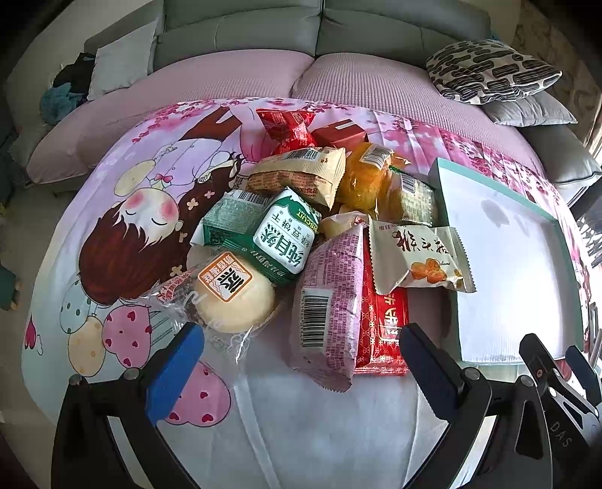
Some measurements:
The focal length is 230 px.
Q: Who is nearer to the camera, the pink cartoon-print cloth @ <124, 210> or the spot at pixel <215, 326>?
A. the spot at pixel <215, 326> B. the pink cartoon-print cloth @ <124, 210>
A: A. the spot at pixel <215, 326>
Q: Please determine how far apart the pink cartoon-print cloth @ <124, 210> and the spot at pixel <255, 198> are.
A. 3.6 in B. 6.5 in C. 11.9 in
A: B. 6.5 in
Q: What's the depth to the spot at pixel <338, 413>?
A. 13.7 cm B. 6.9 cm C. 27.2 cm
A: A. 13.7 cm
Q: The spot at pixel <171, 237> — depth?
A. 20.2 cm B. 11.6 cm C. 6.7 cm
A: A. 20.2 cm
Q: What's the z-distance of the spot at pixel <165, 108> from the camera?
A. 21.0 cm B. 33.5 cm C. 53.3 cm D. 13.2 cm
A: B. 33.5 cm
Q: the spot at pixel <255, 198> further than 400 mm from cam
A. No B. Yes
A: A. No
